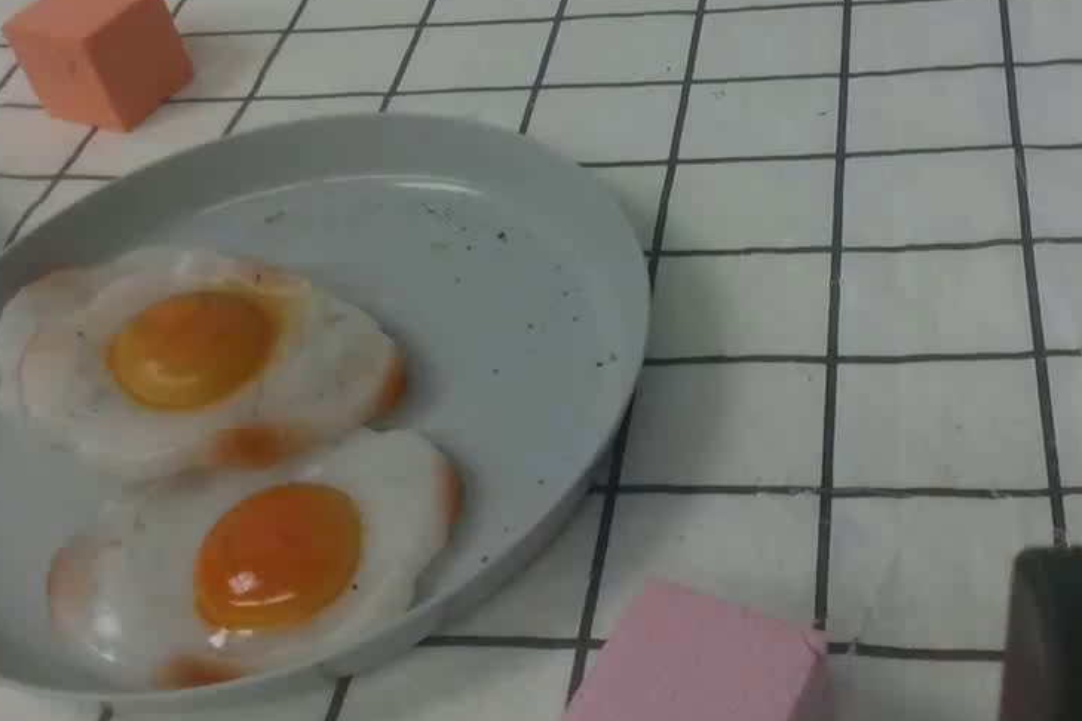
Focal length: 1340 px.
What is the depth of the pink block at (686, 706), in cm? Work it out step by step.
Physical size ~ 4.5 cm
Opposite edges: (569, 706), (831, 706)
Size in pixels = 831 - 569 = 262 px
Distance = focal length * physical size / size in pixels = 1340 * 4.5 / 262 = 23.0 cm
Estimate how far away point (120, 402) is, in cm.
31.7
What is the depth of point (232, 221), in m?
0.38
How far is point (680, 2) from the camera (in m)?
0.44
